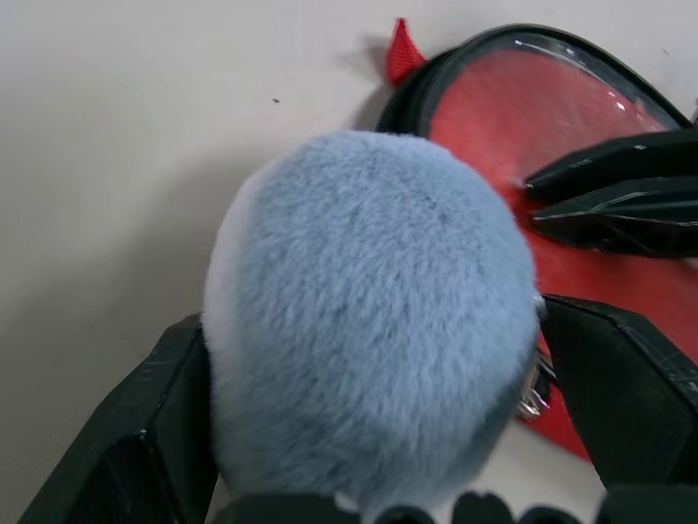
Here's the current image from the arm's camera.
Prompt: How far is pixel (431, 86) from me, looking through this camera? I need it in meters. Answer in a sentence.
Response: Pixel (431, 86) sits 0.153 m from the camera.

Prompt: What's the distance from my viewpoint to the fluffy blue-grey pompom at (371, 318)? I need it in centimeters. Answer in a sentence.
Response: The fluffy blue-grey pompom at (371, 318) lies at roughly 6.4 cm from the camera.

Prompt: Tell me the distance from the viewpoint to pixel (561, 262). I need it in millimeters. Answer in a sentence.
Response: Pixel (561, 262) sits 150 mm from the camera.

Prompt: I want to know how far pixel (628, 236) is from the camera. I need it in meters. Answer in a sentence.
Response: Looking through the camera, pixel (628, 236) is about 0.140 m away.

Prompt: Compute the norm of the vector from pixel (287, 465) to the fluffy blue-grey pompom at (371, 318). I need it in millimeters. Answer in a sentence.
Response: In the real scene, pixel (287, 465) and the fluffy blue-grey pompom at (371, 318) are separated by 26 mm, point to point.

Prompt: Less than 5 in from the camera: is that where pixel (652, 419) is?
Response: Yes

